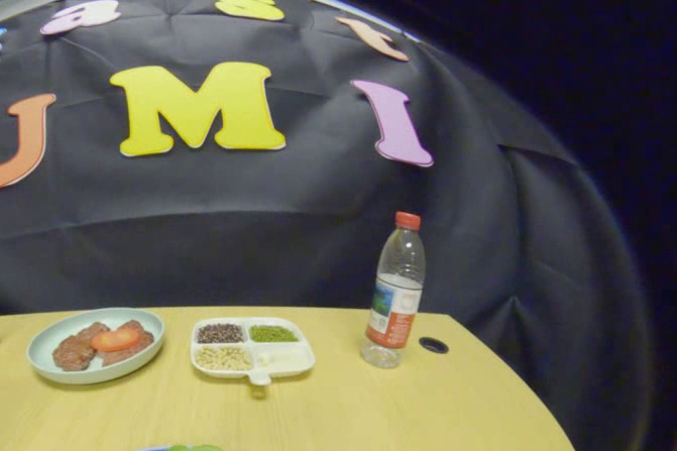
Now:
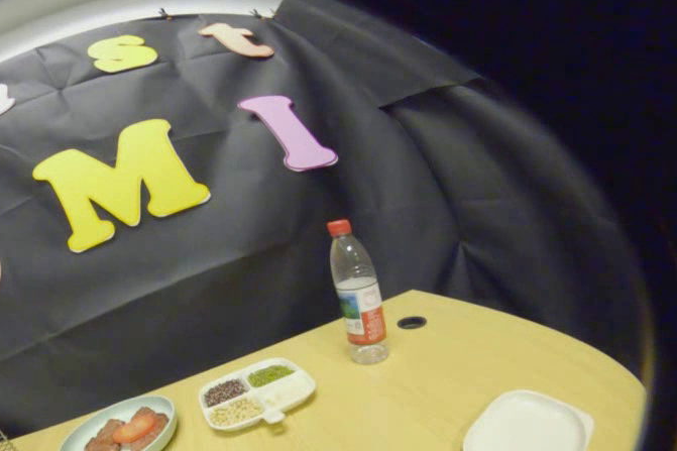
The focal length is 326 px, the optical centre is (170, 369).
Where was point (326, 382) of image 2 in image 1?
[325, 365]
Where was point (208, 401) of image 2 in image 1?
[200, 336]
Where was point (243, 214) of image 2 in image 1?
[311, 174]
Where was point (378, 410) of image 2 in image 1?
[364, 412]
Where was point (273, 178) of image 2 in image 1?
[358, 154]
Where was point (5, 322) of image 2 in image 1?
[30, 202]
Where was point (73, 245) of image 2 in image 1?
[124, 148]
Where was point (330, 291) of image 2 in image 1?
[369, 278]
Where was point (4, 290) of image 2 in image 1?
[40, 172]
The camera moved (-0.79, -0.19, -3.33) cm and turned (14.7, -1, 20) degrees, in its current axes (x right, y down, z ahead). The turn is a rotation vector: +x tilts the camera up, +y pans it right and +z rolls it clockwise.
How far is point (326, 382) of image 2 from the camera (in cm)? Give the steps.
In image 1: (325, 365)
Lens distortion: too large to triangulate
Depth by eye ≈ 44.0 cm
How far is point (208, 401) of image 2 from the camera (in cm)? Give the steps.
In image 1: (200, 336)
Lens distortion: small
Corrected for the turn = (200, 336) rotated by (-14.7, 1, -20) degrees = (207, 409)
Disparity in y = 409 − 401 = 8 px, too small to triangulate
Depth by eye ≈ 50.3 cm
